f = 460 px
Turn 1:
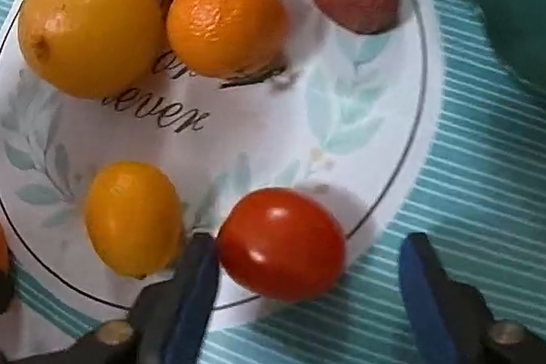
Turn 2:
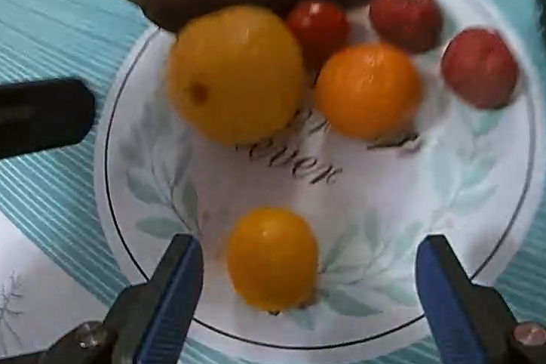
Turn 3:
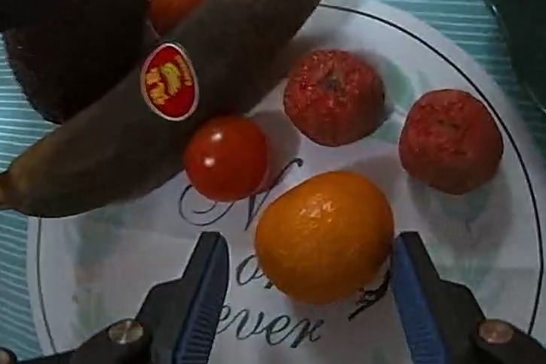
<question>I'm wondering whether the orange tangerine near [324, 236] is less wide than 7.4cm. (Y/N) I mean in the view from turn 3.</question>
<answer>Y.</answer>
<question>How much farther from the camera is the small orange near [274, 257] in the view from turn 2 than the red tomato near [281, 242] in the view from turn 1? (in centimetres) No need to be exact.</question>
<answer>2cm.</answer>
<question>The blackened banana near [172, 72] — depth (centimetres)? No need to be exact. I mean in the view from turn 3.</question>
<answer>~14cm.</answer>
